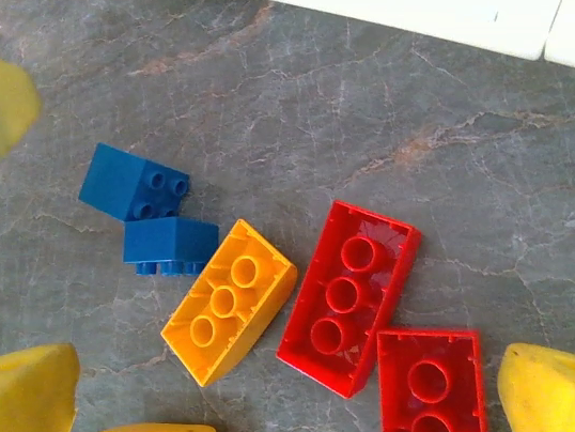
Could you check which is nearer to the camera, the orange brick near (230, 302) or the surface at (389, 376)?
the surface at (389, 376)
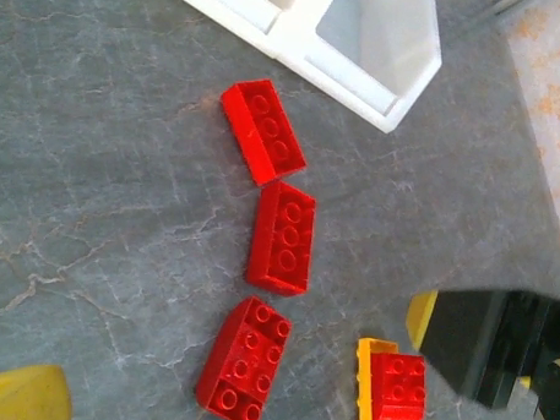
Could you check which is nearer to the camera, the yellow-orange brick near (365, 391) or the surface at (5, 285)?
the surface at (5, 285)
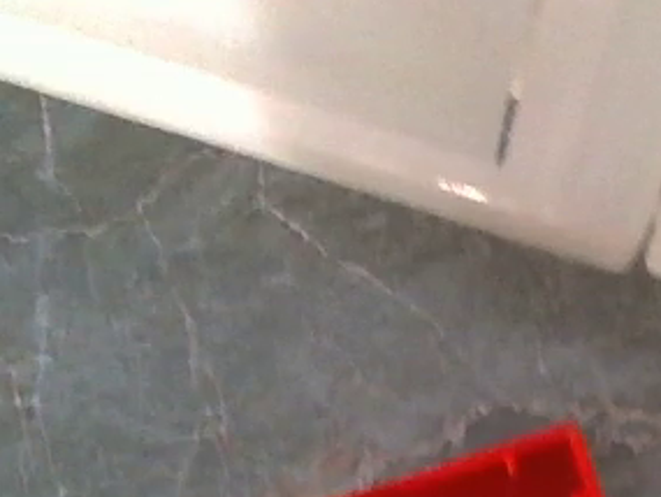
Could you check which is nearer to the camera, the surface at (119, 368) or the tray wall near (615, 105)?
the tray wall near (615, 105)
